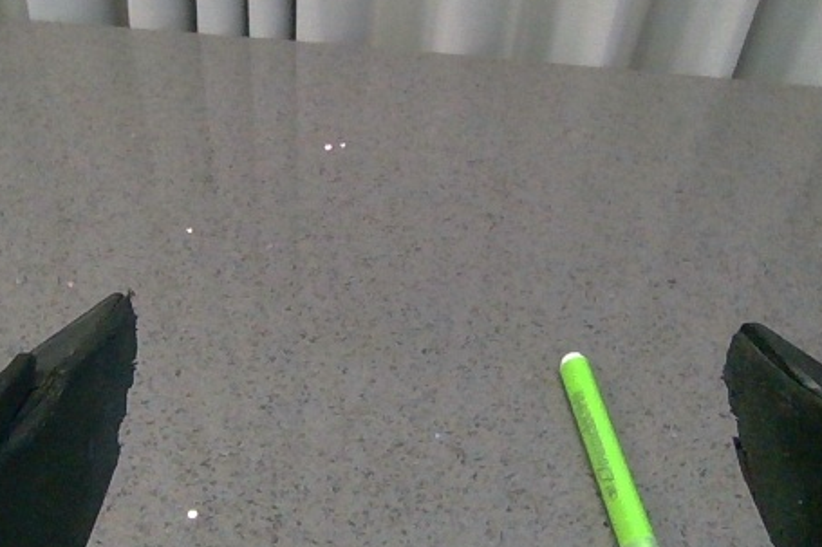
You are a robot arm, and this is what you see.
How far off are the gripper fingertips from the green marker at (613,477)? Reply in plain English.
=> Roughly 260 millimeters.
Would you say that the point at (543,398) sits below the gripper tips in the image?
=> Yes.
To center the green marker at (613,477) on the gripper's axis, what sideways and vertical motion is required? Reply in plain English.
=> It's 101 millimeters to the right and 204 millimeters down in the gripper's frame.
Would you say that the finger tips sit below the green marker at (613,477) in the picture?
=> No.
